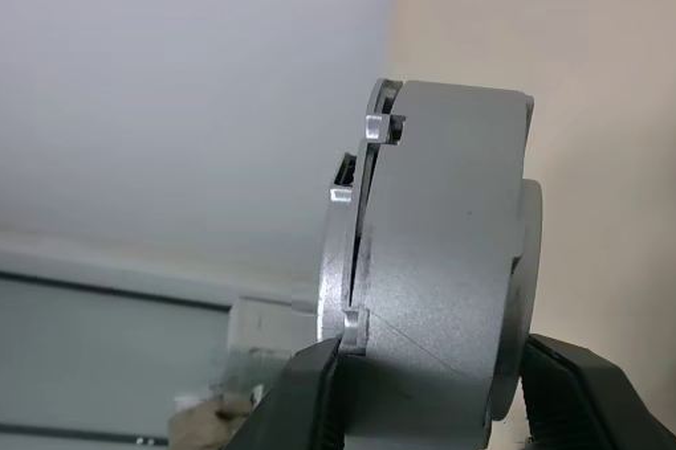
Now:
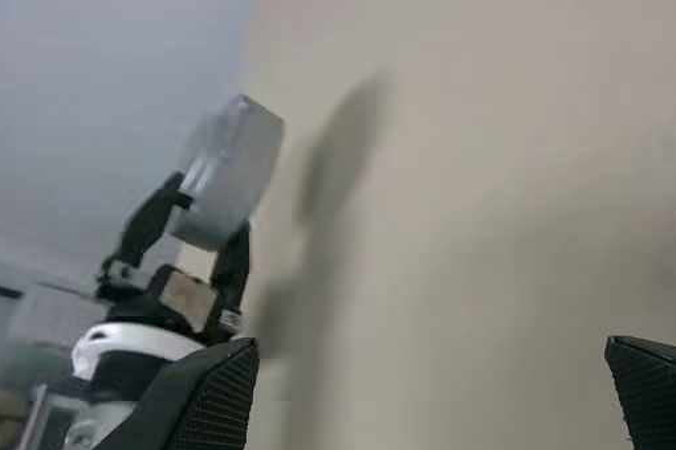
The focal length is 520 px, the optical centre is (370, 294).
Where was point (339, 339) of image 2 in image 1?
hidden
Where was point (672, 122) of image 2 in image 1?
out of view
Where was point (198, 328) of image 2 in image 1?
hidden
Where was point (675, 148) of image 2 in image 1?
out of view
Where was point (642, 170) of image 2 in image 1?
out of view
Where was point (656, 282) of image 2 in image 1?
out of view
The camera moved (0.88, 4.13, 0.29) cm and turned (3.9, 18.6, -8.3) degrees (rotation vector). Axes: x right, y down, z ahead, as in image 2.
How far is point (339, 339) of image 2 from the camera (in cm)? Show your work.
Match in image 1: hidden, so can't triangulate
Depth ≈ 27.0 cm
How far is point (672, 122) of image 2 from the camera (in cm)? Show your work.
Match in image 1: out of view, so can't triangulate
Depth ≈ 14.8 cm
